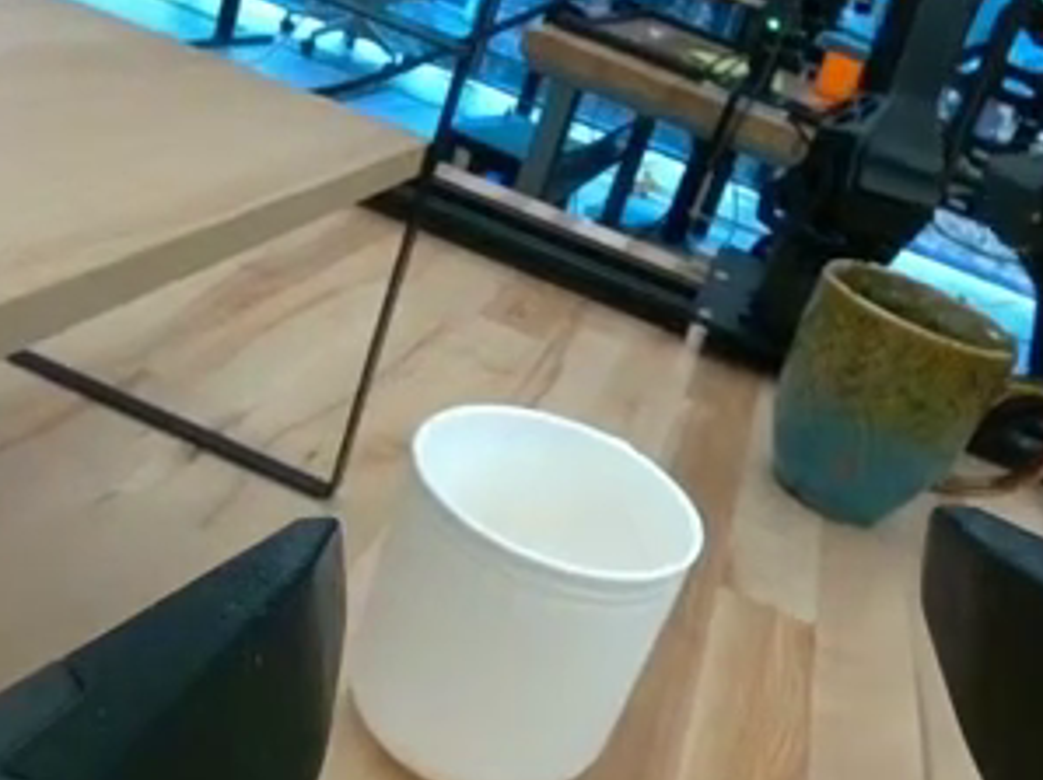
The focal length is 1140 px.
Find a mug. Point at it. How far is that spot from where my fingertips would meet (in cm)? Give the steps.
Where the fingertips would meet: pixel (630, 563), depth ≈ 11.0 cm
Mug: pixel (901, 376), depth ≈ 54.3 cm
Ahead = object depth - fingertip depth = 54.3 - 11.0 = 43.3 cm
Right of the fingertips ≈ 17.0 cm
Down from the fingertips ≈ -1.4 cm
Total distance = sqrt(ahead^2 + right^2 + down^2) = sqrt(43.3^2 + 17.0^2 + (-1.4)^2) = 46.5 cm
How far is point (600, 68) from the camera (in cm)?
192.8
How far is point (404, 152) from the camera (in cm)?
37.2
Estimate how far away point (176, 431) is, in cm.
46.0
